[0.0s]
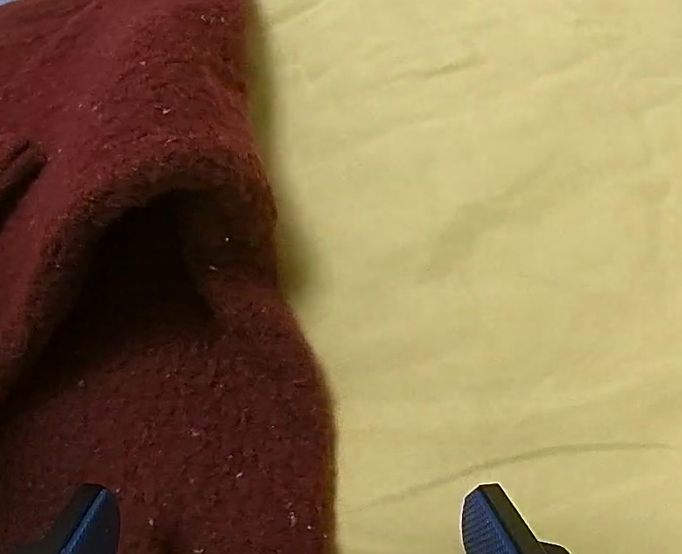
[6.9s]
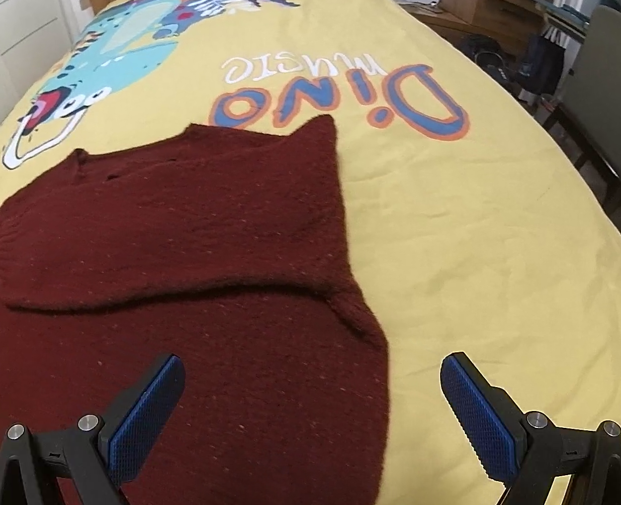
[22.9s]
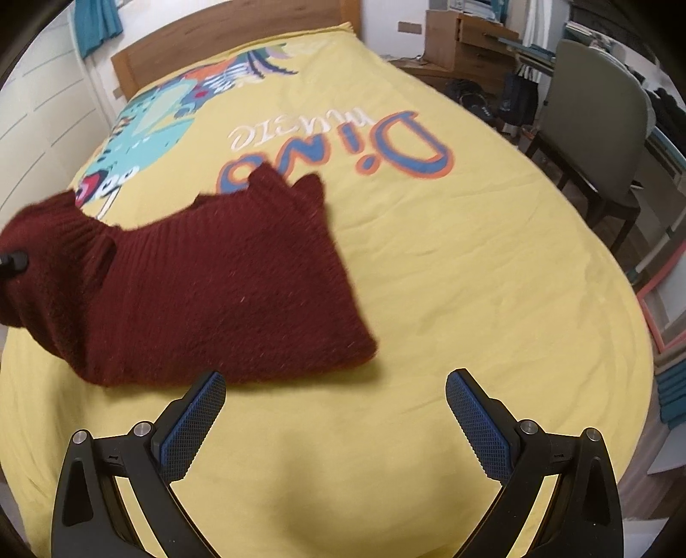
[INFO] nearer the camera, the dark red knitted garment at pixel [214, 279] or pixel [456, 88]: dark red knitted garment at pixel [214, 279]
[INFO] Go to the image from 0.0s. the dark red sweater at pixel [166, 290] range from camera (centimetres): 16.0
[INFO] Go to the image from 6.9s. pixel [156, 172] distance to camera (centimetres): 29.9
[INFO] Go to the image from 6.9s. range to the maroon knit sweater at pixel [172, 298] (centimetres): 23.2
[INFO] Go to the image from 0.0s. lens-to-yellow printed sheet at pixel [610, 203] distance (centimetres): 16.4
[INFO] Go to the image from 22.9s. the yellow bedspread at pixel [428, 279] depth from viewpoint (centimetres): 24.0
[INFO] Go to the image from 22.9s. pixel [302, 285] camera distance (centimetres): 22.5
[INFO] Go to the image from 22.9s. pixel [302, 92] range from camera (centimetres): 56.1
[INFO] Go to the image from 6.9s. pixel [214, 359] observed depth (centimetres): 20.6
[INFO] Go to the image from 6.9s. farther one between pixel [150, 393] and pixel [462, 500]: pixel [462, 500]
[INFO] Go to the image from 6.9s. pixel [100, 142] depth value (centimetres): 36.4
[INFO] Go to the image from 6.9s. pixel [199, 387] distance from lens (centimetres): 19.5
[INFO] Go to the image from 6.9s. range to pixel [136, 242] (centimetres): 26.0
